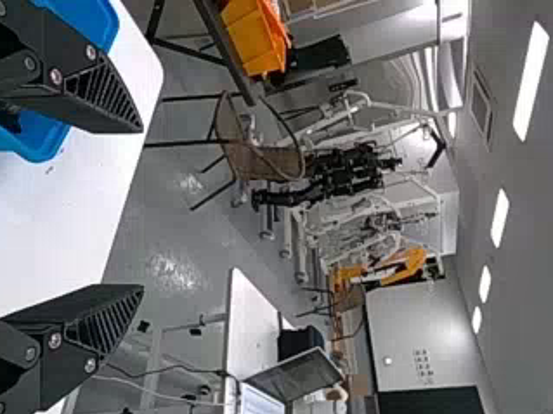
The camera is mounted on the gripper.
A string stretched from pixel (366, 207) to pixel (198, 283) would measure 3.5 m.
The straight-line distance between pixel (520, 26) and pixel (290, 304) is 3.6 m.
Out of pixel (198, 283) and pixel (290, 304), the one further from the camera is pixel (290, 304).
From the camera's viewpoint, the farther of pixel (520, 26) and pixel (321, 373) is pixel (520, 26).
